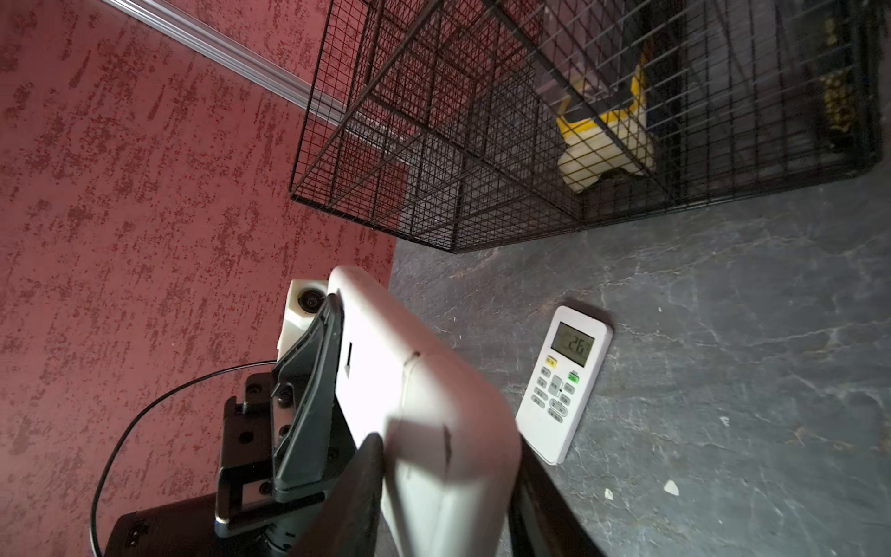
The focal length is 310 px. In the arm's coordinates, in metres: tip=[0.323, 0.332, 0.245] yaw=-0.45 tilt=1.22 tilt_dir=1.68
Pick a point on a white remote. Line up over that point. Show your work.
White remote: pixel (577, 341)
Spot straight below the gripper: (436, 449)
Offset right in the image: about -0.073 m (measured in the arm's xy plane; from this camera angle, the point appears right of the landing spot)
Offset up in the image: about 0.075 m
Image right, in the arm's axes = (cos(yaw), sin(yaw)) = (cos(-0.45), sin(-0.45)) = (0.900, -0.435)
Image up, in the arm's axes = (-sin(yaw), cos(yaw)) = (0.435, 0.900)
Move = offset right * image right + offset up * image up = -0.073 * (0.900, -0.435) + 0.075 * (0.435, 0.900) = (-0.033, 0.099) m
New position = tip + move = (0.323, 0.332) + (-0.033, 0.099) = (0.290, 0.431) m
Distance to move = sqrt((-0.033)^2 + 0.099^2) = 0.104 m
Lined up before the move (within 0.02 m)? 0.104 >= 0.02, so no
